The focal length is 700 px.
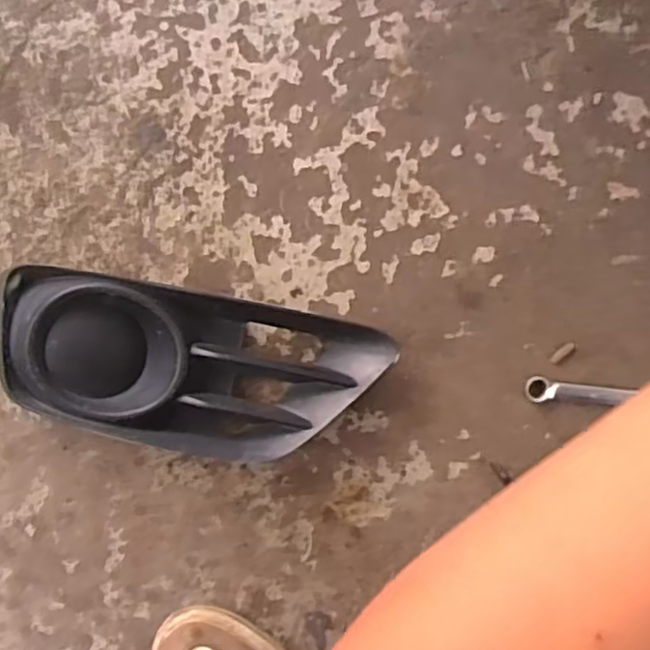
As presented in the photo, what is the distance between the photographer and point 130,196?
21.13 inches

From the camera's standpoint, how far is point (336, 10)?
52.6 cm

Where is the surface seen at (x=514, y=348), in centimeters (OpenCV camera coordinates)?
(13.6, 1.8, 53.0)

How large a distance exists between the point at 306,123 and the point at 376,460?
10.21 inches

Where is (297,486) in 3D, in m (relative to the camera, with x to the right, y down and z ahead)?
(-0.022, 0.126, 0.542)

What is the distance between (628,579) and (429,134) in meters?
0.401

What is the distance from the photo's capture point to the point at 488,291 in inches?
20.92

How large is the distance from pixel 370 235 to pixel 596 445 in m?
0.339

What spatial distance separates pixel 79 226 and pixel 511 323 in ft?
1.109

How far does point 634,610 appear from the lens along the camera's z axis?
181 mm

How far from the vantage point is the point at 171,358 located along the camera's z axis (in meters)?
0.511

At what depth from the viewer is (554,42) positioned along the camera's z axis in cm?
52.4

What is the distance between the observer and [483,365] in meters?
0.531

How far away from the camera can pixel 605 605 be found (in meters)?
0.182

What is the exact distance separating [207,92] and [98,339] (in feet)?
0.673

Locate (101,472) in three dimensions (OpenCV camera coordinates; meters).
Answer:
(-0.181, 0.120, 0.546)

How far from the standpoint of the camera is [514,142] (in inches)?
20.78

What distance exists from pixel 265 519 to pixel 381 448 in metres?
0.107
